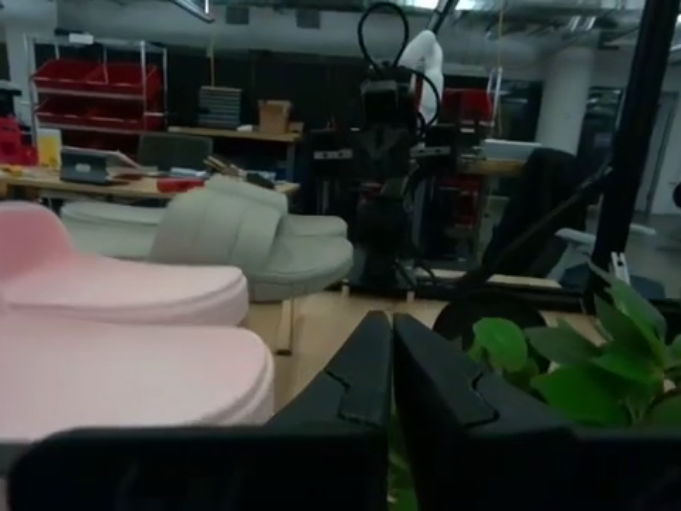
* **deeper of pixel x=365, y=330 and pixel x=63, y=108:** Pixel x=63, y=108
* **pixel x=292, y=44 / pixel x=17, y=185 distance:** 2.90 m
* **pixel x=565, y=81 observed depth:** 4.21 m
